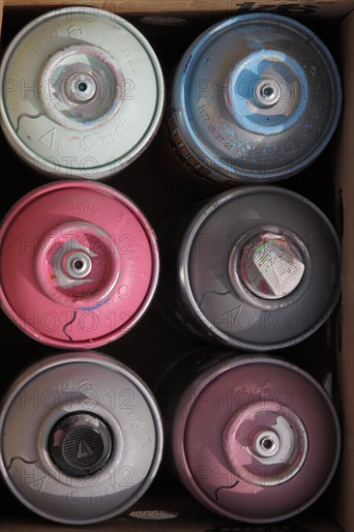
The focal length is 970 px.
Q1. Would a ruler show the spray can near (250, 435) as wider than 5cm? Write 1 for yes and 0 for no.
A1. 1

Q2. Planning a pinch grasp: is the circular valve nozzle near (80, 444) narrower than the 4cm finger gap? Write 1 for yes and 0 for no.
A2. 1

Q3. What's the grasp width for the metal rim of can near (184, 426) (cm)?
A3. 6.4

Q4. For the log: distance between the metal rim of can near (184, 426) and the circular valve nozzle near (80, 444) (cm)?
A4. 4.4

